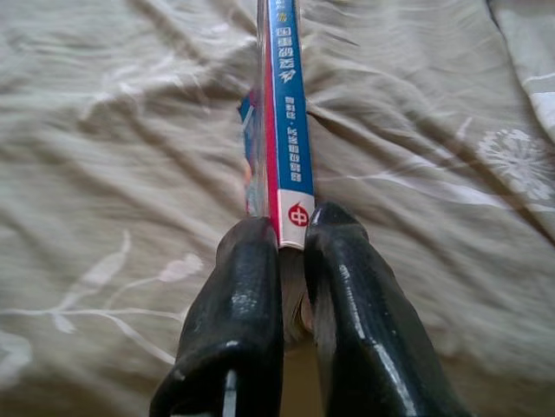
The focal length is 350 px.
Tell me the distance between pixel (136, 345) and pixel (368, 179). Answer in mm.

About 199 millimetres

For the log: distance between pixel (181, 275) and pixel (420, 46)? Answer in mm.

About 284 millimetres

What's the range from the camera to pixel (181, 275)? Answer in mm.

About 246 millimetres

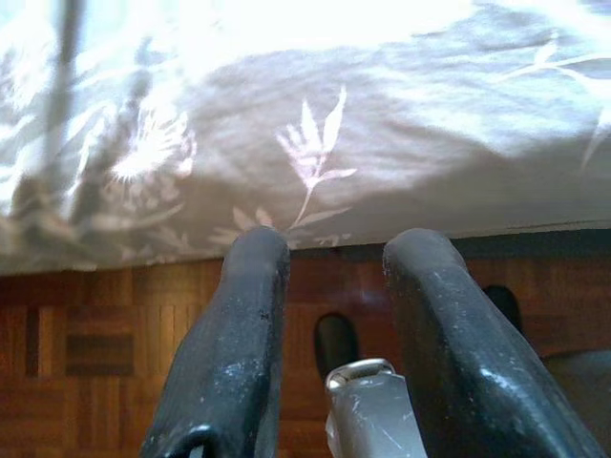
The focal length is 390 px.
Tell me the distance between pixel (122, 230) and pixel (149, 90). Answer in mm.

About 107 millimetres

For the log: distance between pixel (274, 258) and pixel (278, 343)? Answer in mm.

About 22 millimetres

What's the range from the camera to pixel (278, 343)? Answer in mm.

About 70 millimetres

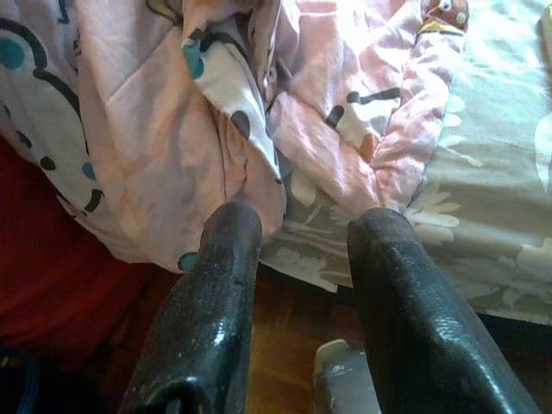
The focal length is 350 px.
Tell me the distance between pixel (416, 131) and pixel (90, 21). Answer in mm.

About 274 millimetres

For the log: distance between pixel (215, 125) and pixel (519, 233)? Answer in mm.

About 278 millimetres

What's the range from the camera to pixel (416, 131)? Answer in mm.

About 294 millimetres

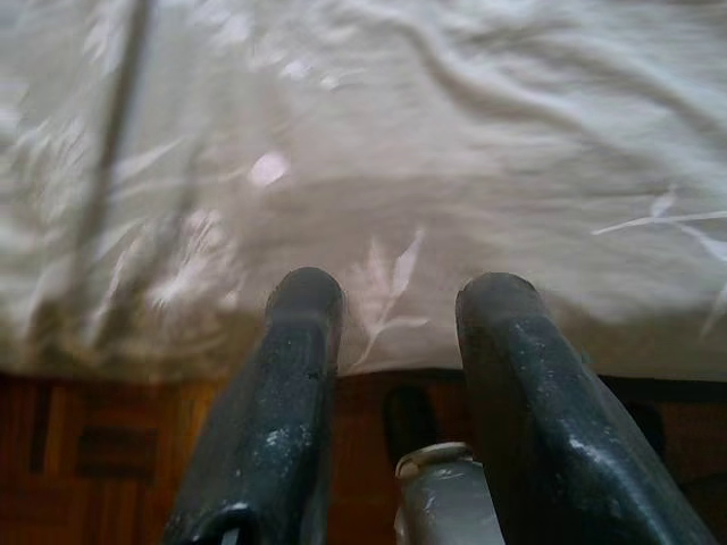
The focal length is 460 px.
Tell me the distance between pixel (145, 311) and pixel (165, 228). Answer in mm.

About 55 millimetres

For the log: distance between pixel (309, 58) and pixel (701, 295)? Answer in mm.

About 273 millimetres

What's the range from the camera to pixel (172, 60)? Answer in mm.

About 306 millimetres

